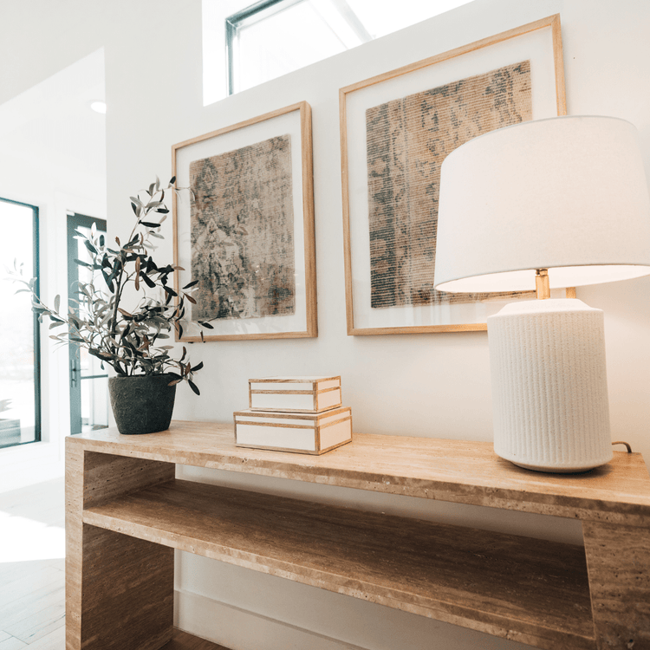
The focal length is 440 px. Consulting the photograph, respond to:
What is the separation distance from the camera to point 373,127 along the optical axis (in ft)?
4.20

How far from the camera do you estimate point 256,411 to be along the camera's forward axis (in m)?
1.10

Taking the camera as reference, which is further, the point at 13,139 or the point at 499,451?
the point at 13,139

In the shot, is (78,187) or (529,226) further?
(78,187)

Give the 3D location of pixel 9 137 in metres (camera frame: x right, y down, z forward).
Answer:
(-2.15, -1.28, 2.99)

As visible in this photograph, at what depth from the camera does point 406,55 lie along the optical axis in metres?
1.25

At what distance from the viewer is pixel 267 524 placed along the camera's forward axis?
1134 mm

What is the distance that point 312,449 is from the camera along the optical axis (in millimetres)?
1000

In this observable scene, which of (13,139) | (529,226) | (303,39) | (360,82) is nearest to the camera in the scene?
(529,226)

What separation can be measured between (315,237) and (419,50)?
23.5 inches

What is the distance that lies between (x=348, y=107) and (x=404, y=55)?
204 millimetres

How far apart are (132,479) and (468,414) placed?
1.07 metres

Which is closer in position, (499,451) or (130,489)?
(499,451)

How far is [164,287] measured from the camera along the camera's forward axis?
1.37 metres

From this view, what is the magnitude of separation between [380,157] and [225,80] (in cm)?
85

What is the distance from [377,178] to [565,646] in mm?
1112

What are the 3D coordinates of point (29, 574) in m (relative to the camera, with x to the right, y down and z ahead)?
(-1.32, 1.11, 1.96)

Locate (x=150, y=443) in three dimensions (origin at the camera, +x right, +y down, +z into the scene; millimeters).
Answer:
(-475, 322, 1196)

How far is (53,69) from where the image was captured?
2090mm

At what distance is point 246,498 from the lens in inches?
53.2

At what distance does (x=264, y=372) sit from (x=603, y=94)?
1189 mm

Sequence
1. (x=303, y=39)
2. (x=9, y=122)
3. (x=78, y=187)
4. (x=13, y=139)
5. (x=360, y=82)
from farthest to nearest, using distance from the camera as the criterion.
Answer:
1. (x=78, y=187)
2. (x=13, y=139)
3. (x=9, y=122)
4. (x=303, y=39)
5. (x=360, y=82)

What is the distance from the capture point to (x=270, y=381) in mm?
1099
